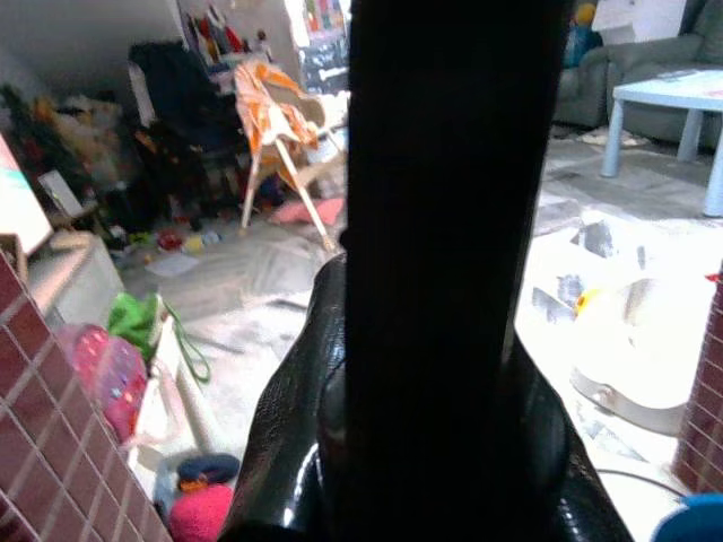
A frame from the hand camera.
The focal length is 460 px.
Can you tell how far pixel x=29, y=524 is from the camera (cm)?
37.0 cm
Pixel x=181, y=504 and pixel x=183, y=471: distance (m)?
0.123 m
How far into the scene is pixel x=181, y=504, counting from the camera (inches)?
37.7 in
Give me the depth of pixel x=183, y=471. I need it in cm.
107.2 cm
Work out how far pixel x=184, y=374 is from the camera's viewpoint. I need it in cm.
104.9 cm
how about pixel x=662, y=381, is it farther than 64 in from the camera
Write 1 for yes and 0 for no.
0
